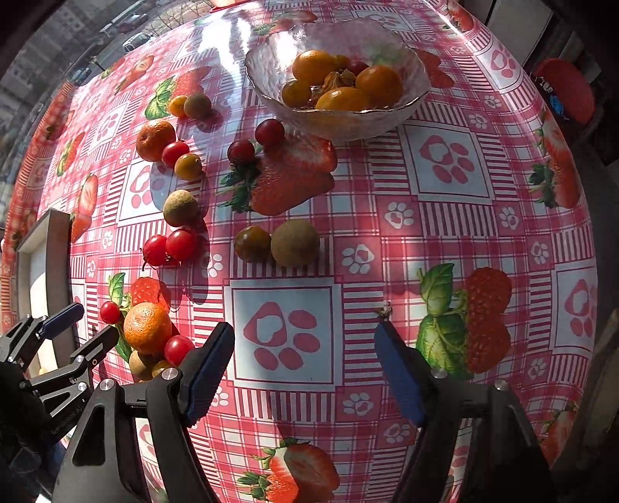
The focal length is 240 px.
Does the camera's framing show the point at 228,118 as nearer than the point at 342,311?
No

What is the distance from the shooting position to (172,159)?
15.4cm

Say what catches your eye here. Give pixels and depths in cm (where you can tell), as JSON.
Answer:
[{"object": "dark tomato", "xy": [252, 243], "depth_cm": 13.4}, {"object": "red stool", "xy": [565, 89]}, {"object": "brown longan", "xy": [295, 242], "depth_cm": 12.7}, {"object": "glass bowl", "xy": [406, 104]}]

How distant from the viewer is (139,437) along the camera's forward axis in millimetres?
147

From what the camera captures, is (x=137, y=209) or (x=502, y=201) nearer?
(x=502, y=201)

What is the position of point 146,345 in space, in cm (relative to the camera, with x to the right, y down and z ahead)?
(-10.3, 5.3, 12.5)

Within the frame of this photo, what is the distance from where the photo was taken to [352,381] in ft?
0.44

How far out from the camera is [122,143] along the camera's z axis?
0.19 m

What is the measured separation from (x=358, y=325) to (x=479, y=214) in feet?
0.39

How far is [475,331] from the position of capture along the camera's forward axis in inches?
5.00

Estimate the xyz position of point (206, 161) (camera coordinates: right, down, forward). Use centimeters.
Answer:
(-7.7, -8.1, 16.6)

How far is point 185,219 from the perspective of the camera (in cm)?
14.7

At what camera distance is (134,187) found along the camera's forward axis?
0.17 meters

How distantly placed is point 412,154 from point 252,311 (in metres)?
0.15

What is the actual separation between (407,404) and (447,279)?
9.6 cm

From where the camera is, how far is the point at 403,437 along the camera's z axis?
0.12 m

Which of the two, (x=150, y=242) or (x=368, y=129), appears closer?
(x=368, y=129)

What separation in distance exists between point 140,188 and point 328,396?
0.23 meters
